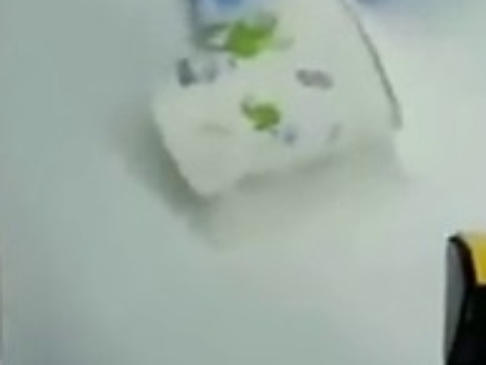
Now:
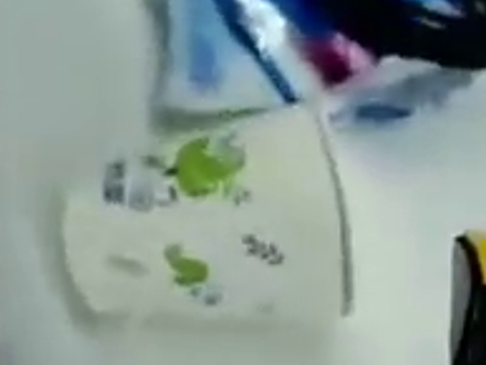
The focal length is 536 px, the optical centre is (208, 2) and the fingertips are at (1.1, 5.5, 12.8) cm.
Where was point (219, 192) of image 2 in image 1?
[267, 48]
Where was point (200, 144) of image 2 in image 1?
[240, 23]
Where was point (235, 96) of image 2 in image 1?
[255, 1]
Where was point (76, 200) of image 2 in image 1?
[159, 91]
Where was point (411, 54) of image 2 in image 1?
out of view
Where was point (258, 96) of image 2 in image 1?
out of view
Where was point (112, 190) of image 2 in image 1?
[185, 77]
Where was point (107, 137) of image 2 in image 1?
[158, 61]
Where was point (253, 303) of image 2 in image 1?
[323, 129]
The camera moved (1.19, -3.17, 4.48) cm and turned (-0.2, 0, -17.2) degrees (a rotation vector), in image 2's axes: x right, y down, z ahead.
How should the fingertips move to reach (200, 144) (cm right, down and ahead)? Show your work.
Match in image 1: (240, 23)
Lens distortion: small
With the camera's turn undone = (240, 23) rotated by (0.2, 0, 17.2) degrees = (233, 30)
Shift in y = 30 - 144 = -114 px
Pixels from centre = 30 - 2 = 28 px
Depth = (focal length * move down - pixels from centre * move ahead) / shift = (536 * (-3.17) - 28 * 4.48) / (-114) = (-1699.12 - 125.44) / (-114) = -1824.56 / (-114) = 16.0 cm
Right of the camera: about -0.3 cm
Down from the camera: about 4.4 cm
Offset = (right, down, depth) - fingertips = (-0.3, 4.4, 16.0) - (1.1, 5.5, 12.8) = (-1.4, -1.1, 3.2) cm
Is that point where the fingertips would close? no
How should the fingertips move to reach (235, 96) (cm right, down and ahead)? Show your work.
Match in image 1: (255, 1)
Lens distortion: small
With the camera's turn undone = (255, 1) rotated by (0.2, 0, 17.2) degrees = (253, 13)
Shift in y = 13 - 96 = -83 px
Pixels from centre = 13 - 2 = 11 px
Depth = (focal length * move down - pixels from centre * move ahead) / shift = (536 * (-3.17) - 11 * 4.48) / (-83) = (-1699.12 - 49.28) / (-83) = -1748.4 / (-83) = 21.1 cm
Right of the camera = (x - centre x) * depth / focal length = (235 - 208) * 21.1 / 536 = 1.1 cm
Down from the camera = (y - centre y) * depth / focal length = (96 - 2) * 21.1 / 536 = 3.7 cm
Offset = (right, down, depth) - fingertips = (1.1, 3.7, 21.1) - (1.1, 5.5, 12.8) = (0.0, -1.8, 8.3) cm
Is that point where the fingertips would close? no
